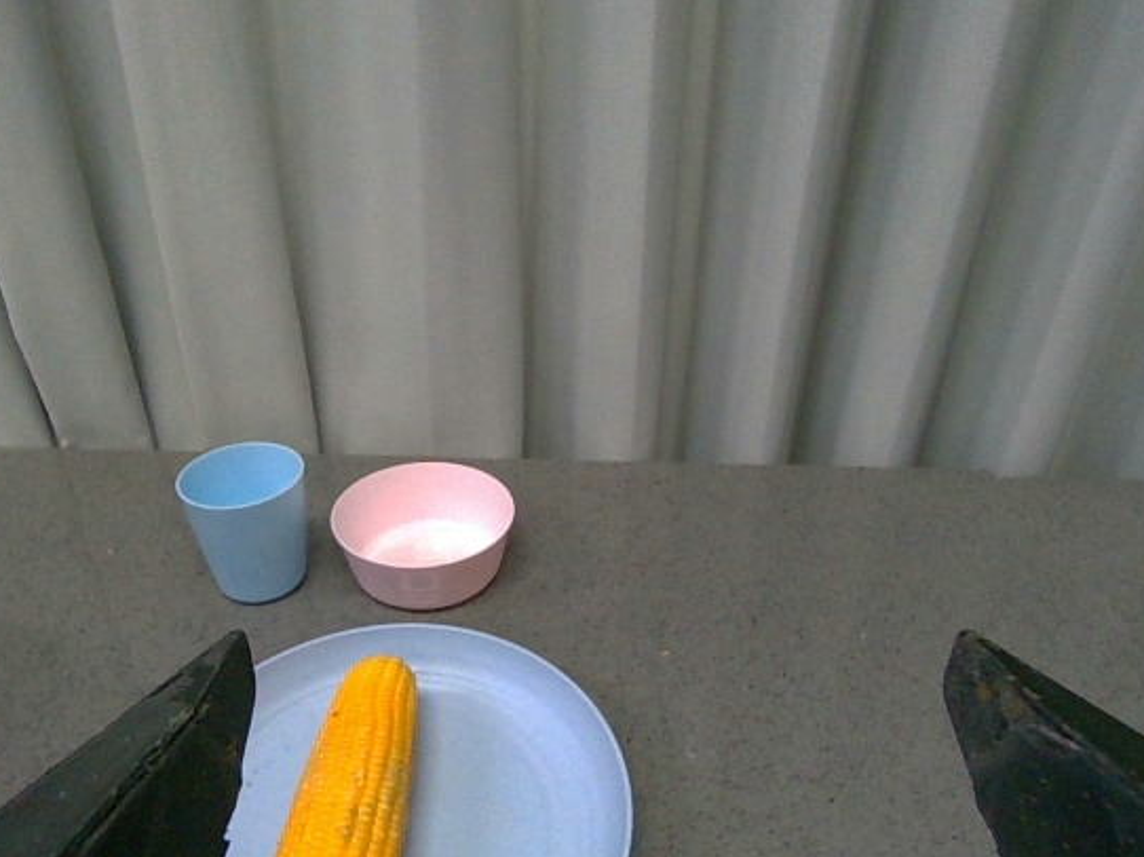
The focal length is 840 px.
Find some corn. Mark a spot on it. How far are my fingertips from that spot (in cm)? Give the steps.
Where the fingertips would meet: pixel (579, 652), depth ≈ 10.0 cm
Corn: pixel (347, 811), depth ≈ 34.8 cm
Forward = object depth − fingertip depth = 34.8 − 10.0 = 24.8 cm
Right of the fingertips ≈ -7.7 cm
Down from the fingertips ≈ 12.2 cm
Total distance = √(forward² + right² + down²) = √(24.8² + (-7.7)² + 12.2²) = 28.7 cm
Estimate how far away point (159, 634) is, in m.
0.518
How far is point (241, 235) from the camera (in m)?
0.602
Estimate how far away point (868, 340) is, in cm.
65.6
